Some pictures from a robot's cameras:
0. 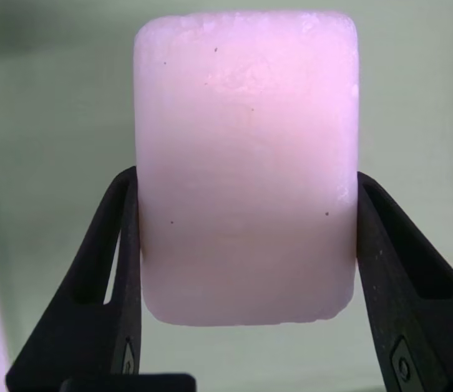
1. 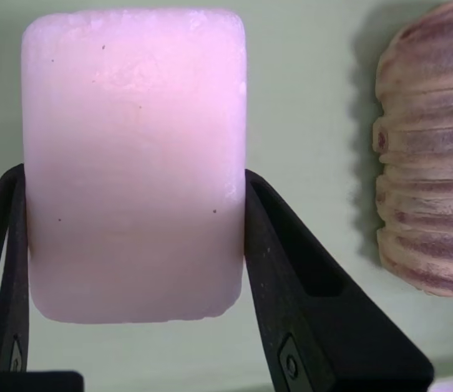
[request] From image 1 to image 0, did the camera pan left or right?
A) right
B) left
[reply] B
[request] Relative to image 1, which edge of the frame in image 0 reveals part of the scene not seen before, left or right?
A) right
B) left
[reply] B
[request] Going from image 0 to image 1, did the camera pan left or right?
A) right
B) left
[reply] A
